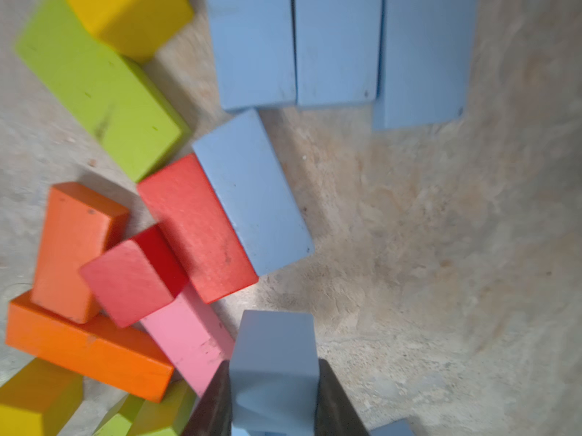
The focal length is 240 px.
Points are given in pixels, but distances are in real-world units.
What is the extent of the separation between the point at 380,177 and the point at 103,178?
13.2cm

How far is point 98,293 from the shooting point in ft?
0.31

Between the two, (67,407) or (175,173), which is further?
(67,407)

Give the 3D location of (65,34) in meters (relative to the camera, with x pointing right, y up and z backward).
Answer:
(-0.081, 0.062, -0.085)

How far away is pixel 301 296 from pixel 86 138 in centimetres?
12.7

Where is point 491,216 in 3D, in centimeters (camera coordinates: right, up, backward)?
(9.4, 0.0, -12.3)

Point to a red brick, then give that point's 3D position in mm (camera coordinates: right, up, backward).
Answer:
(198, 230), at (-42, -5, -106)

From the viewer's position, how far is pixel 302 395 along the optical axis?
0.259 ft

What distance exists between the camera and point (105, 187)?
0.374 ft

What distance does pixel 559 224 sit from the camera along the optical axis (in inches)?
4.92

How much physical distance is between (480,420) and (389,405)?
5.7cm

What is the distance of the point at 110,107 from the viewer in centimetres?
9.2

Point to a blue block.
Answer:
(273, 339)

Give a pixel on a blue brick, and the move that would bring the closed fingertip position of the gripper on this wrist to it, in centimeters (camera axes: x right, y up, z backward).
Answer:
(253,192), offset (-0.9, 6.5, -1.0)

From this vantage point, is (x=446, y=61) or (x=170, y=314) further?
(x=170, y=314)

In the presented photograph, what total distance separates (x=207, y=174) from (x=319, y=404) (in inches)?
3.43

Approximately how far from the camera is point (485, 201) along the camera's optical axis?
122mm

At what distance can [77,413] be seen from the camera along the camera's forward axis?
0.15m

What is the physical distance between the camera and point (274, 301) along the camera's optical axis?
0.13 metres
